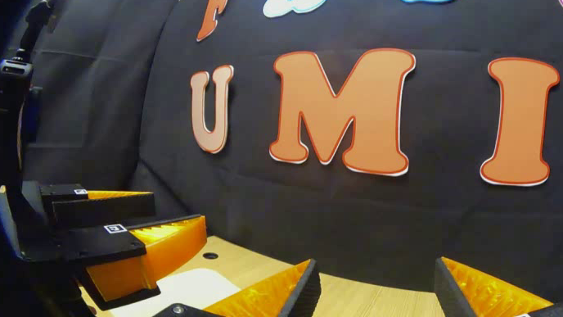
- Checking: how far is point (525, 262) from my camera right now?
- I'd estimate 13.9 inches.
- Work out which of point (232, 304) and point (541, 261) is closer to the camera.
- Point (232, 304), it seems.
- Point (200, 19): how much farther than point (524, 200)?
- Looks like 19.6 inches.
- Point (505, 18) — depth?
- It's about 12.7 inches away.
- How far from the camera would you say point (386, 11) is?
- About 18.4 inches from the camera.
